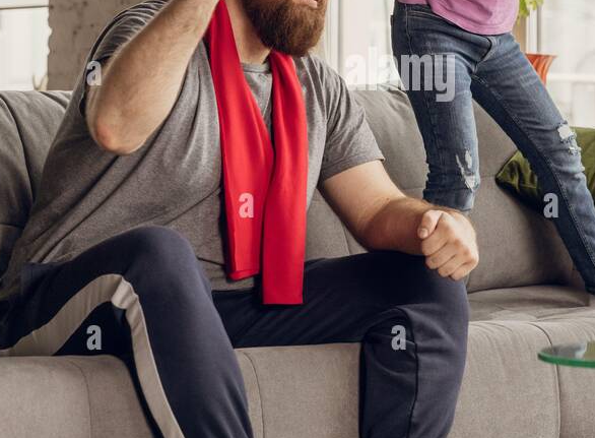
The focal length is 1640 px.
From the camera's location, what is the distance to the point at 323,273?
247 cm

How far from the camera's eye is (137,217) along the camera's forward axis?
2392 mm

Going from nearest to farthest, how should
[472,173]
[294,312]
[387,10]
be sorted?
1. [294,312]
2. [472,173]
3. [387,10]

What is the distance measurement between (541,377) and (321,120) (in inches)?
22.2

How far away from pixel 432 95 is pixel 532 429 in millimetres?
796

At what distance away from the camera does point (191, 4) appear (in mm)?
2275

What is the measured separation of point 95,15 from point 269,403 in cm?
378

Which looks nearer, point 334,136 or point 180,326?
point 180,326

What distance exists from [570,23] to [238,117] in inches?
104

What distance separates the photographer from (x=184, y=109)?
2387 millimetres

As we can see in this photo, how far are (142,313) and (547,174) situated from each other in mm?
1393

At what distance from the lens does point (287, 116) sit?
2.49 meters

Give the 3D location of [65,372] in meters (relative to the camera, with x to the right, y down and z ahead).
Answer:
(-0.30, 0.20, 2.16)

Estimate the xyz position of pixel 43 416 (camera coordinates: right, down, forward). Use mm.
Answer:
(-319, 247, 2101)

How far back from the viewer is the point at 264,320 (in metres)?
2.45

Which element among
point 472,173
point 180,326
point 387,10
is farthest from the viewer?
point 387,10

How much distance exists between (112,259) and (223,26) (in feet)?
1.62

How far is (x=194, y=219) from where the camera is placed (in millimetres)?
2417

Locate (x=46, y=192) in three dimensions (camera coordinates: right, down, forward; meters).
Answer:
(-0.37, -0.04, 2.46)

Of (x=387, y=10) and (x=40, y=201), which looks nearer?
(x=40, y=201)

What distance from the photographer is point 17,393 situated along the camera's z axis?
2.09 m

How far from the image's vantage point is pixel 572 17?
4857mm

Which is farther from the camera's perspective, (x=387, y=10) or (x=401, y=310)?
(x=387, y=10)
